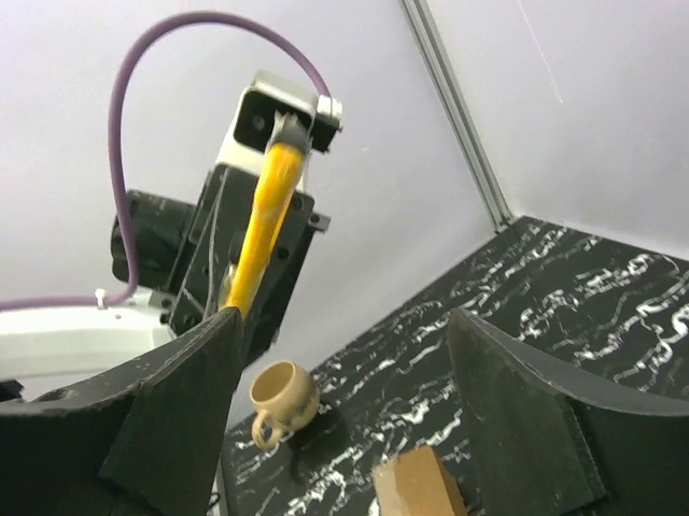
Operator: What is the direct line distance between point x=398, y=242 and point x=202, y=327? [millimeters] Reply in plain English.
Robot: Close to 740mm.
Operator: Checking: how far is point x=269, y=177 from point x=314, y=478? [millimeters] Reply in plain English.
Robot: Somewhere around 573mm.
Operator: How far apart are point x=200, y=425 and point x=585, y=380 in real space, point to point? [millimeters] Reply in plain English.
Robot: Best guess: 89mm.
